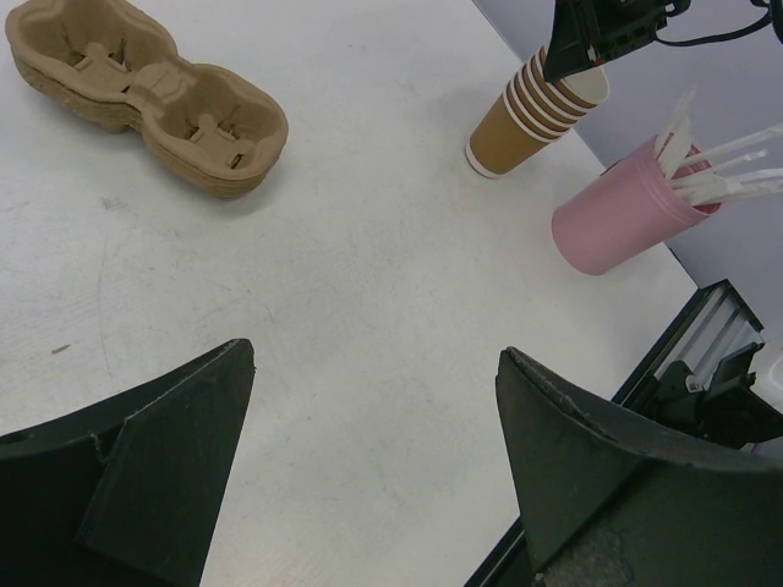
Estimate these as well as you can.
distance, fingertips to the two-well pulp cup holder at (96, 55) - 429 mm.
